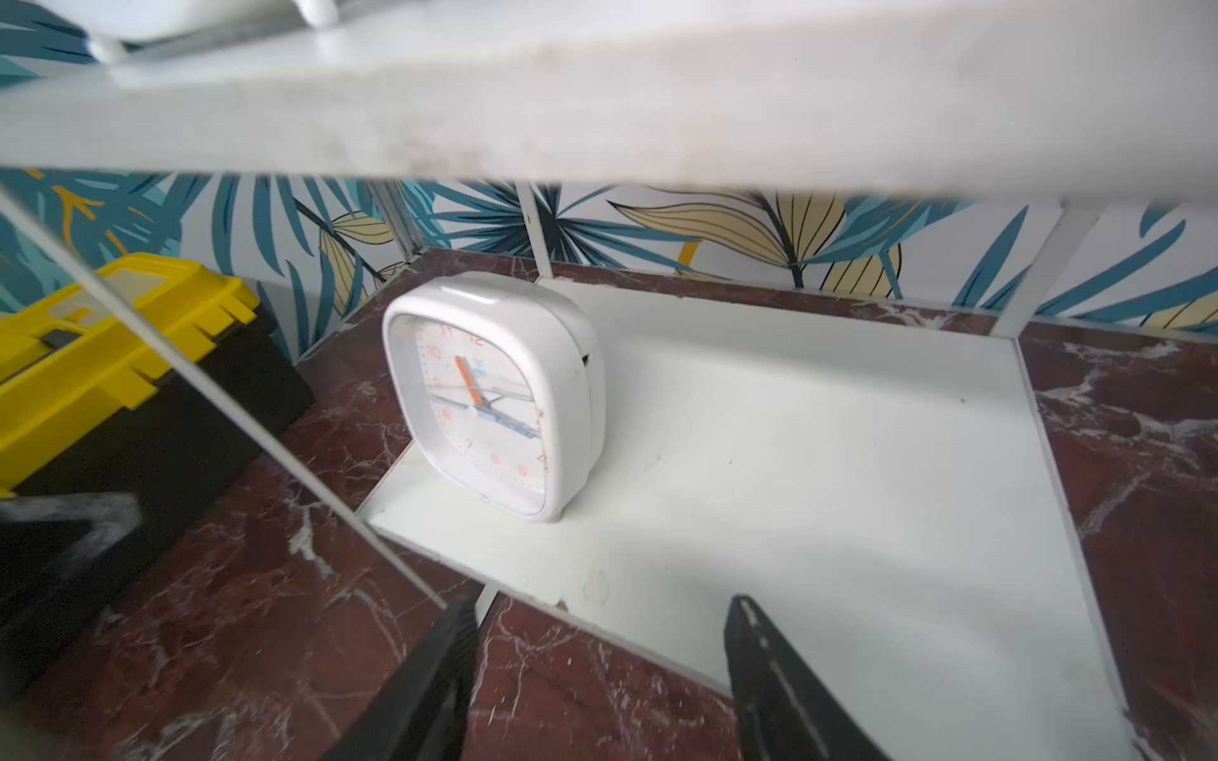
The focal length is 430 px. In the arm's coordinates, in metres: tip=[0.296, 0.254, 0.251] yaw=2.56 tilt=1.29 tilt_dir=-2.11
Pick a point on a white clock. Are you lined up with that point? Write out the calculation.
White clock: pixel (495, 396)
Spot straight below the gripper: (633, 708)
Error right in the picture: about -0.046 m
Error up in the picture: about 0.086 m
Picture right, in the arm's axes = (cos(yaw), sin(yaw)) = (cos(2.56), sin(2.56)) = (-0.836, 0.549)
Picture up, in the arm's axes = (-sin(yaw), cos(yaw)) = (-0.549, -0.836)
Move = error right * picture right + error up * picture up = -0.046 * (-0.836, 0.549) + 0.086 * (-0.549, -0.836) = (-0.009, -0.097) m
Target = tip + move = (0.296, 0.254) + (-0.009, -0.097) = (0.287, 0.157) m
Length of the move = sqrt((-0.009)^2 + (-0.097)^2) = 0.097 m
Lined up (within 0.02 m)? 0.097 >= 0.02, so no
